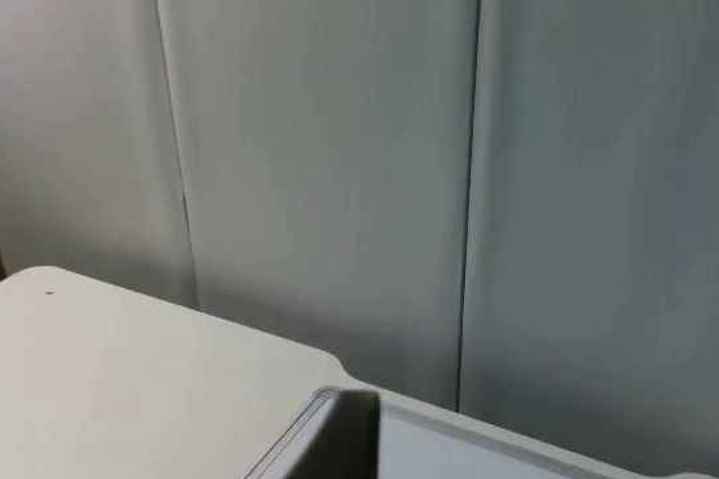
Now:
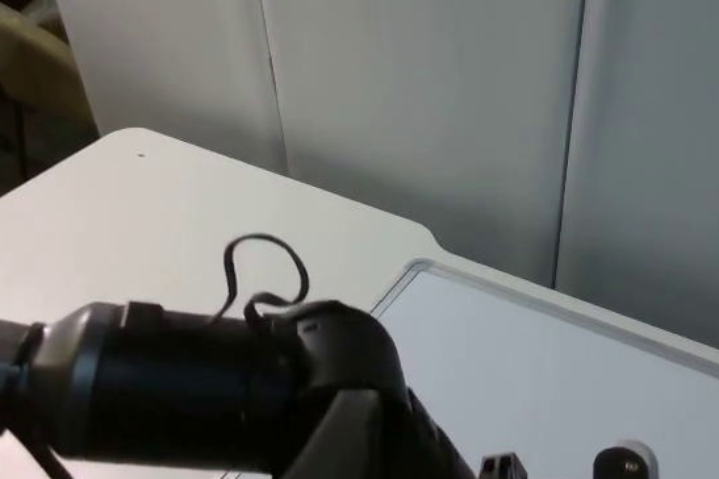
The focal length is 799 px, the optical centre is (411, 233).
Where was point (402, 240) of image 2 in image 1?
[309, 369]
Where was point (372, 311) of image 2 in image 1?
[276, 443]
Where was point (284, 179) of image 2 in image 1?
[195, 314]
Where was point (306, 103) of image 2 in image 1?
[217, 239]
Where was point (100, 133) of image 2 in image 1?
[7, 272]
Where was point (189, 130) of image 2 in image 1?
[100, 268]
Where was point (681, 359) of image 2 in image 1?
[574, 474]
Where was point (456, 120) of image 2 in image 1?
[360, 253]
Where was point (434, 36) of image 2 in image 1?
[337, 177]
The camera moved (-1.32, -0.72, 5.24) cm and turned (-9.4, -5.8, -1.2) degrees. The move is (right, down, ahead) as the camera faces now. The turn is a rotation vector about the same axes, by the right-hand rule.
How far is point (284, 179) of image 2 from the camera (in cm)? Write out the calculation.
Same point in image 1: (195, 314)
Lens distortion: small
With the camera's turn undone = (195, 314) rotated by (9.4, 5.8, 1.2) degrees = (280, 179)
Shift in x = 280 - 284 = -4 px, too small to triangulate
Depth by eye ≈ 101.2 cm
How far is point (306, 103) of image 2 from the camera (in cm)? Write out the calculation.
Same point in image 1: (217, 239)
Lens distortion: small
With the camera's turn undone = (217, 239) rotated by (9.4, 5.8, 1.2) degrees = (300, 105)
Shift in x = 300 - 306 = -6 px, too small to triangulate
Depth by eye ≈ 100.4 cm
